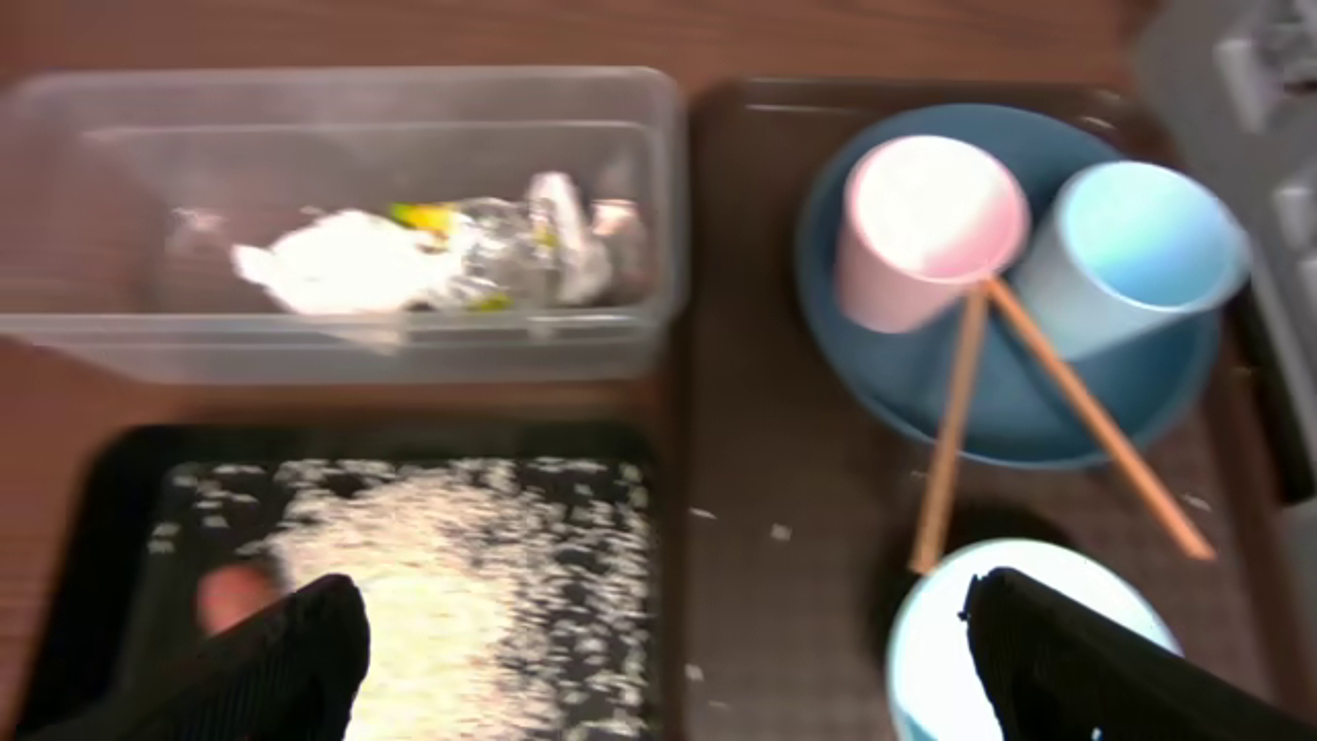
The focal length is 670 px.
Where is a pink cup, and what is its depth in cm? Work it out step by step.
Location: (935, 229)
Opposite edges: (866, 157), (961, 291)
Size in the image = sqrt((961 - 866)^2 + (291 - 157)^2) = 164 px
Real size: about 7.4 cm
Depth = focal length * real size / size in the image = 670 * 7.4 / 164 = 30.2 cm
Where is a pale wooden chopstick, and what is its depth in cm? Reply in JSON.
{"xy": [1149, 486], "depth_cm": 27.9}
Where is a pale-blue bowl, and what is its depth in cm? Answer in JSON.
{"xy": [1145, 377], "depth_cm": 32.7}
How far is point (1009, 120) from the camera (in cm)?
36.5
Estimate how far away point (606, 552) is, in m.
0.329
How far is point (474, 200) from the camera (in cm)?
38.5
